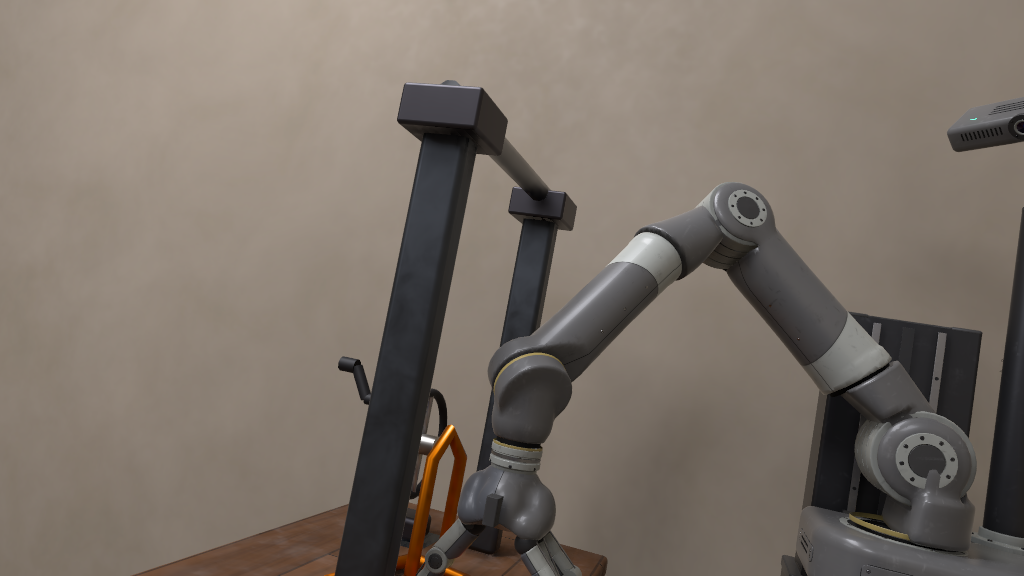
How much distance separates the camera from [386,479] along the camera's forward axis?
756mm

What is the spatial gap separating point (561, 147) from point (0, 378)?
176.3 centimetres

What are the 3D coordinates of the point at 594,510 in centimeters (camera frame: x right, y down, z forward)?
(17.7, 47.7, 145.8)

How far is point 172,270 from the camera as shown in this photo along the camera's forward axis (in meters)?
1.86

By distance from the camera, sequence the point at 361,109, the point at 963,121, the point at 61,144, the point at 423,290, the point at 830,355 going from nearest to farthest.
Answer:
the point at 423,290, the point at 830,355, the point at 963,121, the point at 361,109, the point at 61,144

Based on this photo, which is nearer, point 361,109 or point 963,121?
point 963,121

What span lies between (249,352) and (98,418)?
0.51 metres

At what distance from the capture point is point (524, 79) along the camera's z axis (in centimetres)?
163.8

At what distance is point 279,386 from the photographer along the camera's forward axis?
5.642 ft

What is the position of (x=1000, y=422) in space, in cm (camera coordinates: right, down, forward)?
(69.8, 19.2, 97.3)

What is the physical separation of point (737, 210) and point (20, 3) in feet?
7.85

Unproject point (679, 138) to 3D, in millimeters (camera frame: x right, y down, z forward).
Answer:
(372, -332, 1512)

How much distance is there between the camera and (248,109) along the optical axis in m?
1.86

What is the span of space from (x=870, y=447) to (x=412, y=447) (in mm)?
585

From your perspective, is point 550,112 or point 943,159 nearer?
point 943,159

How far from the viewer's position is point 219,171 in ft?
6.11

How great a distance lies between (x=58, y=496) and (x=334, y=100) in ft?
4.34

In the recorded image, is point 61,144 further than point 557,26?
Yes

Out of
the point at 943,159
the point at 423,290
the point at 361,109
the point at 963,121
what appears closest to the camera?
the point at 423,290

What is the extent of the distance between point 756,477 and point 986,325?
1.707 feet

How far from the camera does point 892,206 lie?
1370 mm

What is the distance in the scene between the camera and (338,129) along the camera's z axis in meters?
1.77

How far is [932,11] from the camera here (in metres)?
1.40
